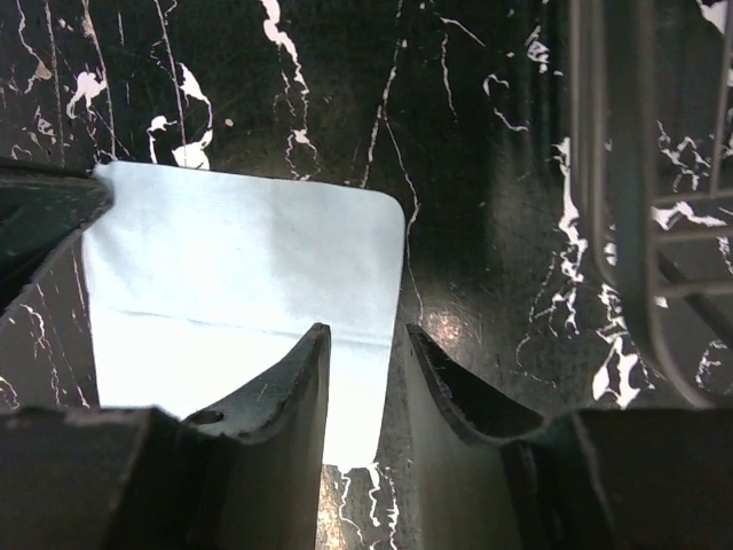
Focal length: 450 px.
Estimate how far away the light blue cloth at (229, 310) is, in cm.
20.3
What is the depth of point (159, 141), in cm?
17.6
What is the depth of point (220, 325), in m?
0.200
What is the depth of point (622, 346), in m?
0.186
